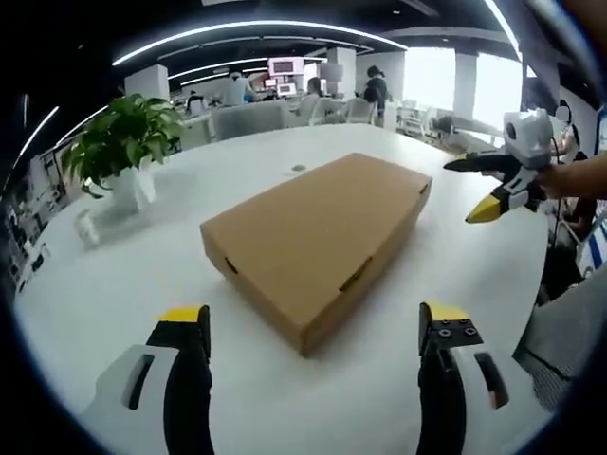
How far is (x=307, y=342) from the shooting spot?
0.135 meters

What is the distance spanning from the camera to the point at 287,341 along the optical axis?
0.178m

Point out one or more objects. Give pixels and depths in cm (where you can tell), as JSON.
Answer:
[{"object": "white table", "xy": [115, 285]}, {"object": "box", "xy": [317, 241], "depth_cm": 17.3}]

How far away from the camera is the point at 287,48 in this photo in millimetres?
4528

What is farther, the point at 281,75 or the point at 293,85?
the point at 293,85

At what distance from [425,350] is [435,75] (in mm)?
5582

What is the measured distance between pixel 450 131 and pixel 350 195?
455.3 cm

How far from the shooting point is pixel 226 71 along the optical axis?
467.7 cm

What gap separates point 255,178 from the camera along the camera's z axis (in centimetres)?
49.1

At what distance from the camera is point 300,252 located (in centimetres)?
16.4

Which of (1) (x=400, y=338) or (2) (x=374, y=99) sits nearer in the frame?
(1) (x=400, y=338)

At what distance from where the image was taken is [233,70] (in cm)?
205.9

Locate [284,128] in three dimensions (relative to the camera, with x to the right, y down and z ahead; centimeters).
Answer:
(-16.4, -54.8, 110.3)

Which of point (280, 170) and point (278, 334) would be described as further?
point (280, 170)

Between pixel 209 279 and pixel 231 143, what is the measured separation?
77.0 cm

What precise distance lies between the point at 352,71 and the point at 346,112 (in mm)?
3564

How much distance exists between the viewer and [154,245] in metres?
0.293

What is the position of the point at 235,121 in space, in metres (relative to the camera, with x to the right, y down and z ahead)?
(-0.426, -0.554, 0.976)
